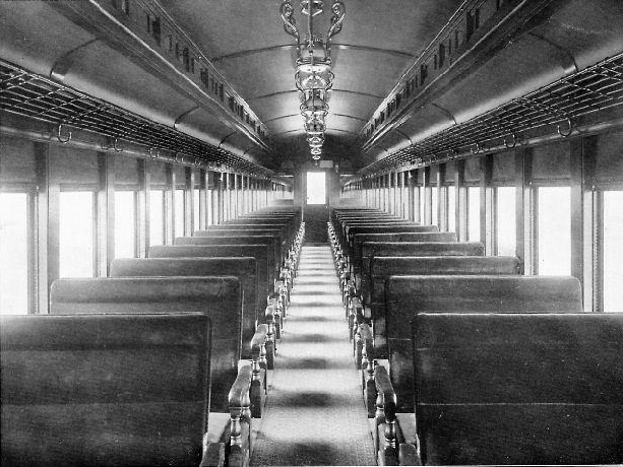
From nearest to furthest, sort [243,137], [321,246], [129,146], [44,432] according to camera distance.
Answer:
[44,432] → [129,146] → [243,137] → [321,246]

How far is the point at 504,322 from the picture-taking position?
2.68 metres

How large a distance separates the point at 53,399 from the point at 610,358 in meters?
2.49

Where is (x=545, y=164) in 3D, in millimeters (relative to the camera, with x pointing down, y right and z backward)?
(-732, 2495, -6078)

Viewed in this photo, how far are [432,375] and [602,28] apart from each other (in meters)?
3.03

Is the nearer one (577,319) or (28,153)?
(577,319)

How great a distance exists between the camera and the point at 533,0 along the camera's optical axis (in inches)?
126

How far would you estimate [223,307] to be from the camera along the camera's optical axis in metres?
3.76

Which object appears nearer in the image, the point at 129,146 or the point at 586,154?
the point at 586,154

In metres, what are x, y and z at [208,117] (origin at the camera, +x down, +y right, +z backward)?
(-1.95, -1.72, -9.54)

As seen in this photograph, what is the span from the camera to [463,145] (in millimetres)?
8477

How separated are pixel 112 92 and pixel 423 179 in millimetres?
8473

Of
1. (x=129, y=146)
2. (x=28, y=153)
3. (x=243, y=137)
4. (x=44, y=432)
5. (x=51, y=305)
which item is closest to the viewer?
(x=44, y=432)

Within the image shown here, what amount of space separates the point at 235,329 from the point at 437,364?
152 centimetres

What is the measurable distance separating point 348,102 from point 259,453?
873 centimetres

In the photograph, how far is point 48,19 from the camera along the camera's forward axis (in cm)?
411

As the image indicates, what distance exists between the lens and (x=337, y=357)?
6.57 metres

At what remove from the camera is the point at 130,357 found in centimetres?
252

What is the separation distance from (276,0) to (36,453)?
4.38m

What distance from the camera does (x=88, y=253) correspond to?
616 centimetres

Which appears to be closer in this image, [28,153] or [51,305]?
[51,305]

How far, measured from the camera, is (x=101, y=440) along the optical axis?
244 centimetres

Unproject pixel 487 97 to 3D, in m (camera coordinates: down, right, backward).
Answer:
(-1.68, 2.18, -7.05)
